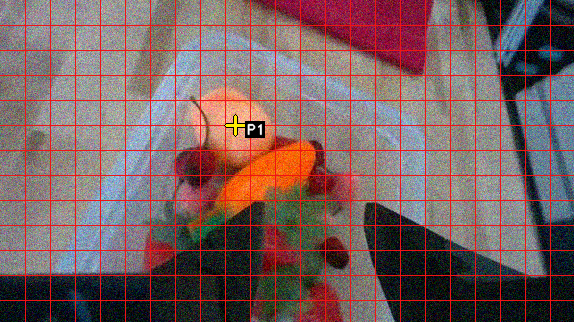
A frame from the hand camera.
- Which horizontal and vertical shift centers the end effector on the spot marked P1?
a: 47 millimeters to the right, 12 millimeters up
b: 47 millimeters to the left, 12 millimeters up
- b
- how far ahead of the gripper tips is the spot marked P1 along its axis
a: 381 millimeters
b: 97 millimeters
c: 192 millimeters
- b
